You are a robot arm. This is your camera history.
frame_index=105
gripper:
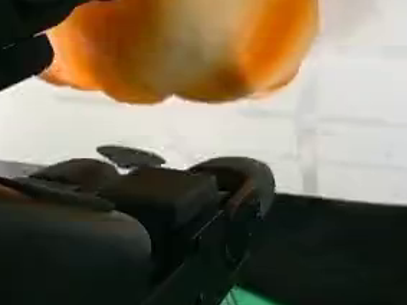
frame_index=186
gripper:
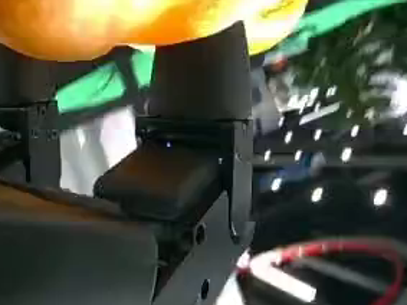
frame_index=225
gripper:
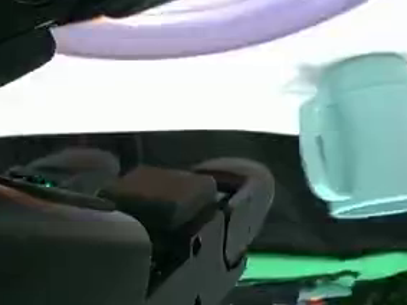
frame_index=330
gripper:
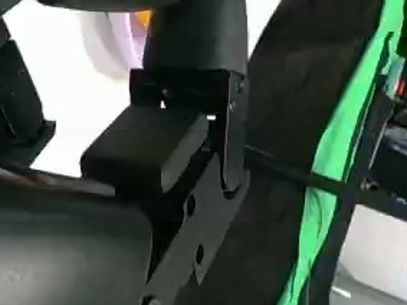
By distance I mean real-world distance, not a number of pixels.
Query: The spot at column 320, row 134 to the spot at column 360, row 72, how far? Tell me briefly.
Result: It's about 0.139 m.
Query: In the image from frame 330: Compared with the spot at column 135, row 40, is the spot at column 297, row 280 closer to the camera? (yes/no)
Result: no
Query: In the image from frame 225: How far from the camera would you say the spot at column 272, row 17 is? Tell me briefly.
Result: Close to 0.258 m.
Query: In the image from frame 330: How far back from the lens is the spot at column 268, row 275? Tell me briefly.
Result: The depth is 0.901 m.
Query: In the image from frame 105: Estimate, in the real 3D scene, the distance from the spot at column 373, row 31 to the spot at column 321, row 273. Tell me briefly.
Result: It's about 0.618 m.
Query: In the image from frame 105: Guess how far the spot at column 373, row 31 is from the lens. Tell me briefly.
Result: Around 0.223 m.
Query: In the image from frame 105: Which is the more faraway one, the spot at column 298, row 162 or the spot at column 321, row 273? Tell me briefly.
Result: The spot at column 321, row 273 is farther.
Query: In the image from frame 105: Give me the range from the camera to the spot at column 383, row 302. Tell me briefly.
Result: Somewhere near 0.766 m.
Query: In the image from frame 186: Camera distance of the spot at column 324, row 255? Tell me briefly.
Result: Its depth is about 5.646 m.
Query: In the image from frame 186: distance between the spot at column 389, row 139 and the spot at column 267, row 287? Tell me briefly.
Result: Close to 1.782 m.
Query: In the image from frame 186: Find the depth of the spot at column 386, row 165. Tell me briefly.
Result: Roughly 5.400 m.
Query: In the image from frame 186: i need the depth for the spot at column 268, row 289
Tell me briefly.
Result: Roughly 5.506 m.
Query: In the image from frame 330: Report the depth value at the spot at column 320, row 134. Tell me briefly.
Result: 0.942 m from the camera.
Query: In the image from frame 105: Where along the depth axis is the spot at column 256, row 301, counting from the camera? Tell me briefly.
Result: 0.825 m or so.
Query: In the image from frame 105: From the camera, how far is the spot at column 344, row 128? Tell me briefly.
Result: Roughly 0.338 m from the viewpoint.
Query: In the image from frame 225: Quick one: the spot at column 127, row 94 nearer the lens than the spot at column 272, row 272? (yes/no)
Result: yes
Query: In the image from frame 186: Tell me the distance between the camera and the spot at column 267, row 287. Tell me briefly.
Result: 5.536 m, roughly.
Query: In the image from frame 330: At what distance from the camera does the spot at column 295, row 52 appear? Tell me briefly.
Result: Around 0.988 m.
